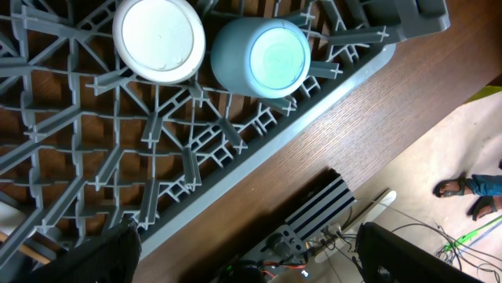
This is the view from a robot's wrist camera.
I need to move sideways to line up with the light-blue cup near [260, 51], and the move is 8 mm to the right.
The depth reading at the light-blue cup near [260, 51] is 184 mm.
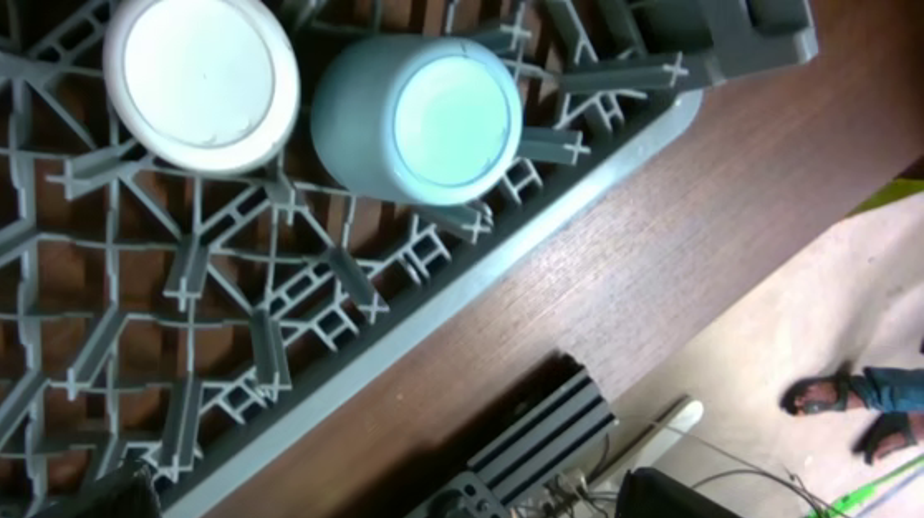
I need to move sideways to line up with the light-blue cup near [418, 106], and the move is 9 mm to the right.
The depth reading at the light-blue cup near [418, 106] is 183 mm.
